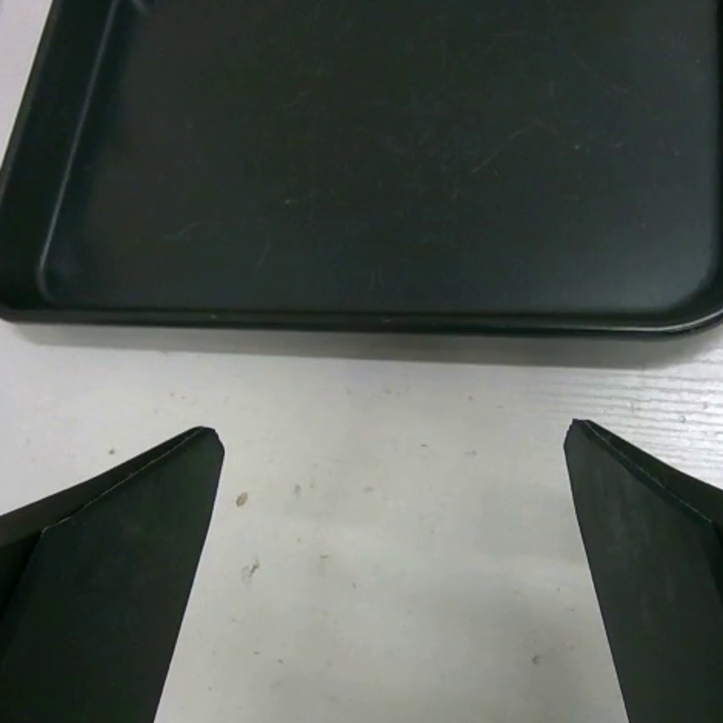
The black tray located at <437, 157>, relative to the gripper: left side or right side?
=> right
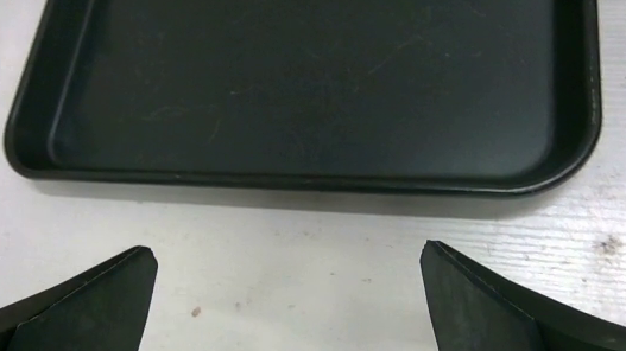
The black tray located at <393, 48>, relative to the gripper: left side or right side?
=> right
